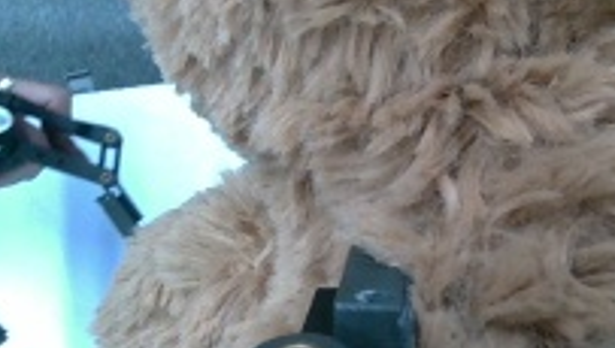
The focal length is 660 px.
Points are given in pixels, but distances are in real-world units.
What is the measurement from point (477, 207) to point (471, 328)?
0.048 ft

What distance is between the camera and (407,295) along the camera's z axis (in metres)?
0.079

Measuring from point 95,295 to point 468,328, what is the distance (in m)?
0.477

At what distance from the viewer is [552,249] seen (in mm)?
74

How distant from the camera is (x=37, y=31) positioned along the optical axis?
148.3 centimetres

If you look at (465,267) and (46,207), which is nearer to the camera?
(465,267)

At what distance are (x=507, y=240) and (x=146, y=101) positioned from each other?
0.536 m

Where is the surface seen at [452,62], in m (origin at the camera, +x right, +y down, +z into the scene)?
(0.018, -0.014, 0.081)

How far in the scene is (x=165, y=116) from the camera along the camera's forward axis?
0.578 meters

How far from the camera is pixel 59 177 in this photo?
561mm

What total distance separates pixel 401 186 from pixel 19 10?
1.581 m

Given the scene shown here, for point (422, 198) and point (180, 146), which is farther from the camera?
point (180, 146)

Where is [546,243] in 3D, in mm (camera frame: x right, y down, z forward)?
(28, 8, 74)

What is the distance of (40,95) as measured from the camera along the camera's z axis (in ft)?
1.279

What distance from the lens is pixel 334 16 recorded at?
3.33 inches

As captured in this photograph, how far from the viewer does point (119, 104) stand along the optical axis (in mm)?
585

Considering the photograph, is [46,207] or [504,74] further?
[46,207]

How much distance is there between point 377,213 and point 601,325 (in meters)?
0.031

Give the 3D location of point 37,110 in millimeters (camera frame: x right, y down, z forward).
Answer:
(-139, -33, 381)

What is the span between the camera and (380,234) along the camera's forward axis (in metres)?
0.084
